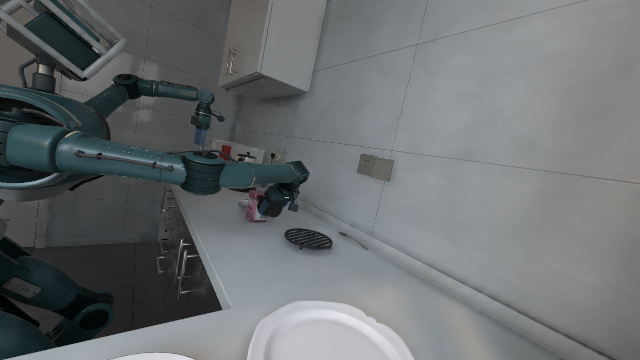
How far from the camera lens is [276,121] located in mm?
1740

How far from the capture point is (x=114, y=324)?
128.6 centimetres

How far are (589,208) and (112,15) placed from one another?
2788mm

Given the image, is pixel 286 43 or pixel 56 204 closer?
pixel 286 43

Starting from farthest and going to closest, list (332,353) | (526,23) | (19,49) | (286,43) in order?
(19,49), (286,43), (526,23), (332,353)

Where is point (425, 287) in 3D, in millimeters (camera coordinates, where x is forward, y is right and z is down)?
(708, 313, 319)

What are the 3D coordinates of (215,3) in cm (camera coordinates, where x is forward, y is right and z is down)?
(213.8, -93.7, -158.3)

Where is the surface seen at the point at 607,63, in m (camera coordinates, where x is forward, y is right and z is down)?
(0.515, 0.621, -0.252)

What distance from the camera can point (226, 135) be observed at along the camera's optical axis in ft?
7.960

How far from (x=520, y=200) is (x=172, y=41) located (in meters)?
2.562

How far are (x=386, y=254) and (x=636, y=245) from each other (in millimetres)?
579

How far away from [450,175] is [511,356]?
456mm

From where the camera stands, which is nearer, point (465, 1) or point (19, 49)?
point (465, 1)

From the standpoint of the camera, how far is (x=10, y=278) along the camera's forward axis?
671 mm

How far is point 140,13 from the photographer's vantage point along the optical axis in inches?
73.37

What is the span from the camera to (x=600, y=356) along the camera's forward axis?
1.558ft

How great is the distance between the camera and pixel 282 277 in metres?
0.598

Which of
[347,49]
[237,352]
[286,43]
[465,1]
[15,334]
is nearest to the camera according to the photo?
[237,352]

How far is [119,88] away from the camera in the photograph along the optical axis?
93.6 centimetres

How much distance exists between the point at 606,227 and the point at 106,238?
9.463ft

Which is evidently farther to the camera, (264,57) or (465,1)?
(264,57)

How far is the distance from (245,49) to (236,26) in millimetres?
357

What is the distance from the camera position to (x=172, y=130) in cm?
214.6
